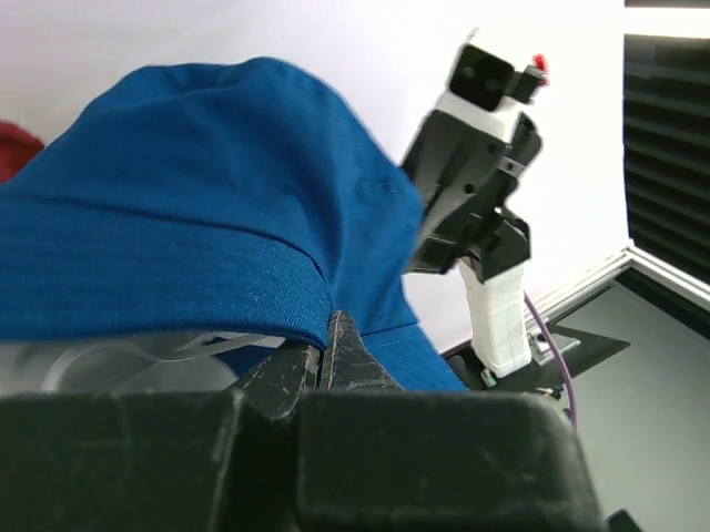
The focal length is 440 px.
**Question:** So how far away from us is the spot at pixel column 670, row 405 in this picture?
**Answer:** Estimated at 2.59m.

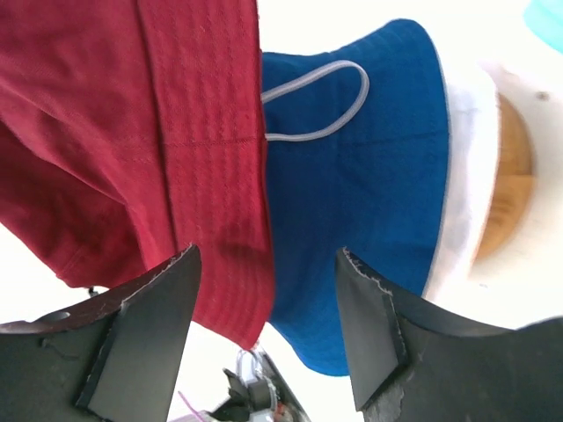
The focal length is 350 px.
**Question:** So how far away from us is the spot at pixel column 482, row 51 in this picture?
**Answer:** Estimated at 0.26m.

